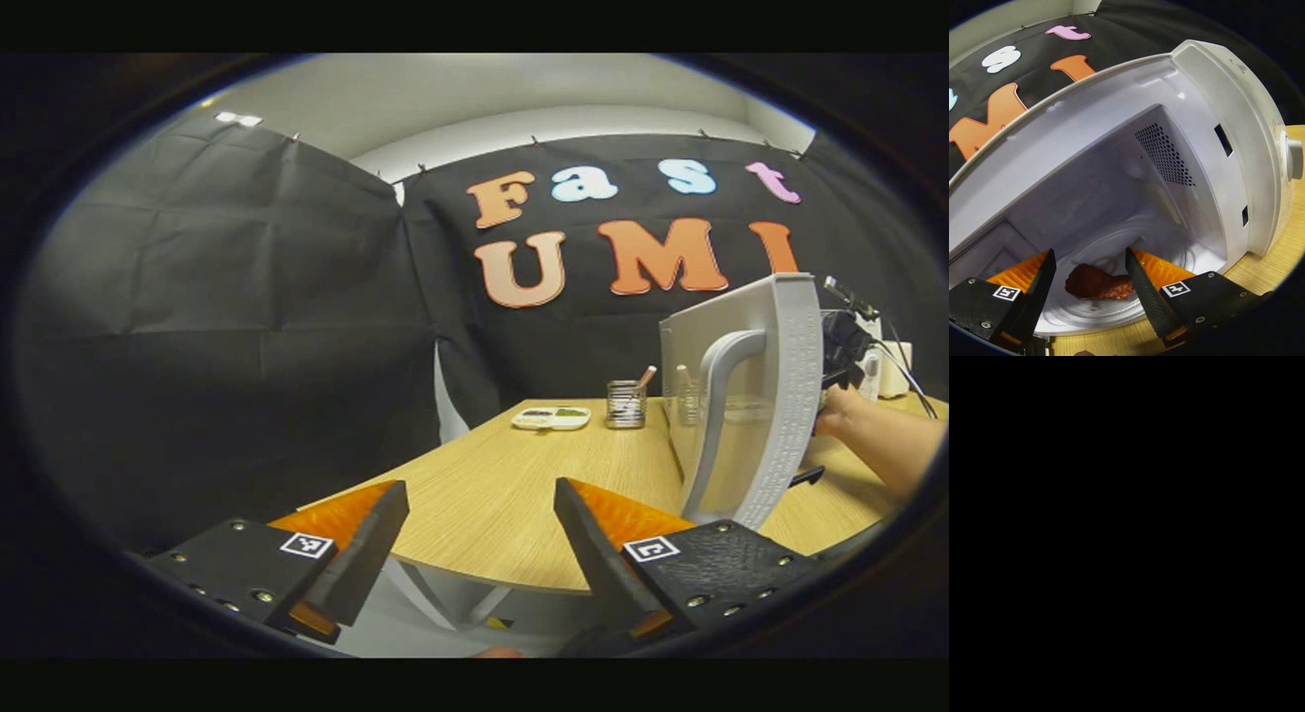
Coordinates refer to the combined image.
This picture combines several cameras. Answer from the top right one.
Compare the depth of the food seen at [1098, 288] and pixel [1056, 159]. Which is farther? Looks like the food seen at [1098, 288].
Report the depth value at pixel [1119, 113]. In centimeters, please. Looks like 6.5 cm.
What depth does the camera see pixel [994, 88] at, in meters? Depth: 0.312 m.
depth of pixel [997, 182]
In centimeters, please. 4.9 cm or so.
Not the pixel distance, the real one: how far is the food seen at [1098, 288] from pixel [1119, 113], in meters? ~0.252 m
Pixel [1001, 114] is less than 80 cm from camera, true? yes
